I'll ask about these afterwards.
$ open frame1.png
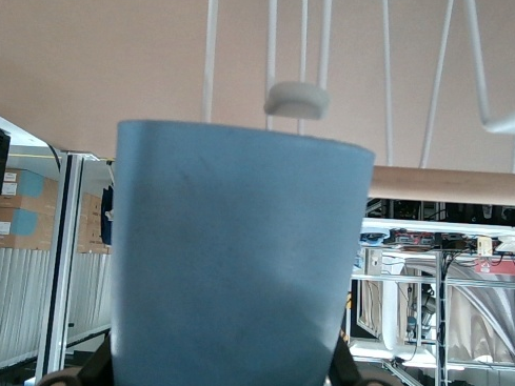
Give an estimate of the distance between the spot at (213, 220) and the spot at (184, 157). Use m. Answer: 0.018 metres.
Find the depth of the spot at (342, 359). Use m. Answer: 0.124 metres.
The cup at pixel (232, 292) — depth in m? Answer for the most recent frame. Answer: 0.111 metres.
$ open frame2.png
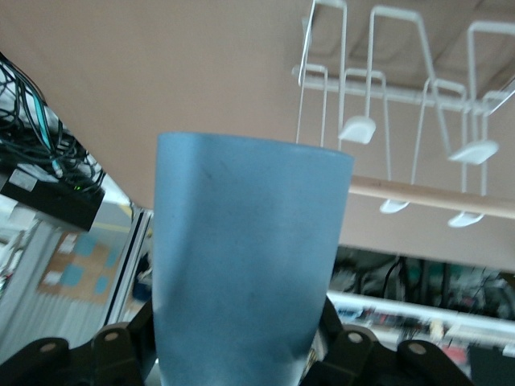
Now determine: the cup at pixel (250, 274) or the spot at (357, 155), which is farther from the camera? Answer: The spot at (357, 155).
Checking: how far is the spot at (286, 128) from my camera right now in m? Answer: 0.471 metres.
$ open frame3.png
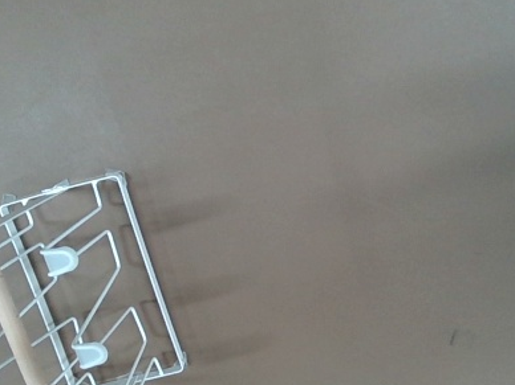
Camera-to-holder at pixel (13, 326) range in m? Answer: 0.371 metres.
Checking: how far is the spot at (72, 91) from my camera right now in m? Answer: 0.513 metres.
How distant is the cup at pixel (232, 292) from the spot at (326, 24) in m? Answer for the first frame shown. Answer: 0.289 metres.
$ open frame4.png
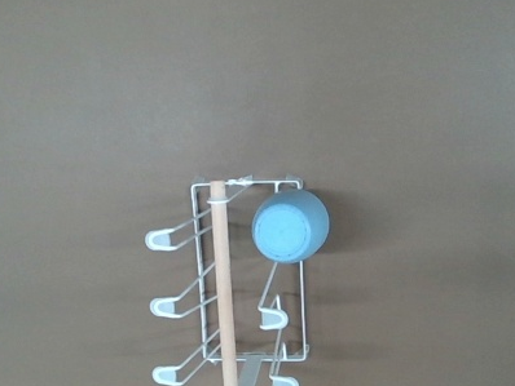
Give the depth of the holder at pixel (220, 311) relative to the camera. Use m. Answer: 0.452 metres.
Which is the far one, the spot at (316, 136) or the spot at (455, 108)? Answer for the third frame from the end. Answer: The spot at (316, 136).
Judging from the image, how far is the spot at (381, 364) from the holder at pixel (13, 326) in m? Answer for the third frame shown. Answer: 0.386 metres.
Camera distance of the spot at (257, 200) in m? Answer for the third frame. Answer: 0.531 metres.
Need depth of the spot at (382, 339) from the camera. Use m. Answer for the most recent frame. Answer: 0.614 metres.
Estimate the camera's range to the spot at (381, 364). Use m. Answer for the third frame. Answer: 0.566 metres.
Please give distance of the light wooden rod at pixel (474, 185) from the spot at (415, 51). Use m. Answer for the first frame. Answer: 0.272 metres.
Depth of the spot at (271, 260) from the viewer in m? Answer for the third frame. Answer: 0.544 metres.
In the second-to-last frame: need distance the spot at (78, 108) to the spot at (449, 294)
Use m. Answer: 0.432 metres.
